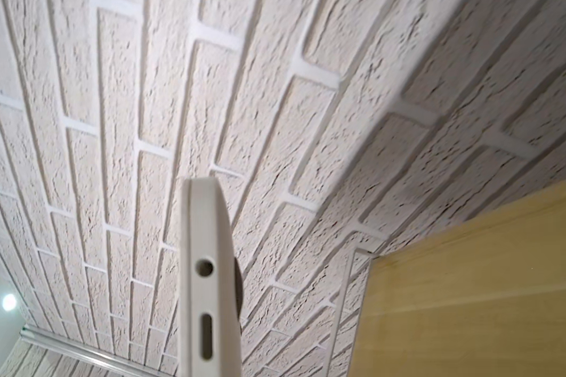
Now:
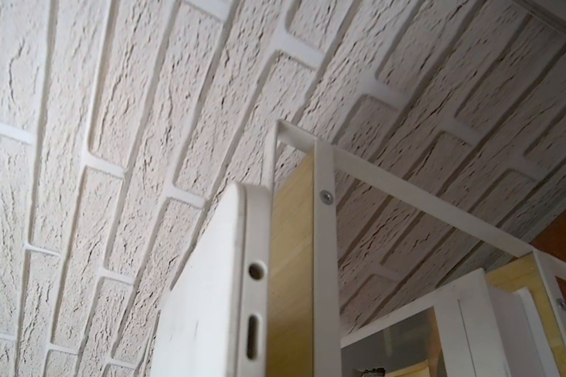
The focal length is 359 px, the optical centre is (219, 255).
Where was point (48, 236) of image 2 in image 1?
[236, 156]
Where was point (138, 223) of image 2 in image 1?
[339, 144]
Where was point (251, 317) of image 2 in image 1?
moved
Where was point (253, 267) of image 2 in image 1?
moved
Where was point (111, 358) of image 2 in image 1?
[274, 281]
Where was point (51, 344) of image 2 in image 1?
hidden
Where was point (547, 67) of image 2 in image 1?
out of view
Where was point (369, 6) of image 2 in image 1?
out of view
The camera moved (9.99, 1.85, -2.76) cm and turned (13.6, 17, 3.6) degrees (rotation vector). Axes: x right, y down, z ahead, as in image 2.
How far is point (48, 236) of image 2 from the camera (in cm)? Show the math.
In image 1: (236, 156)
Lens distortion: small, but non-square pixels can throw off triangulation
Estimated depth ≈ 43.7 cm
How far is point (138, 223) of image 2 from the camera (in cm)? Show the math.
In image 1: (339, 144)
Lens distortion: small, but non-square pixels can throw off triangulation
Estimated depth ≈ 42.7 cm
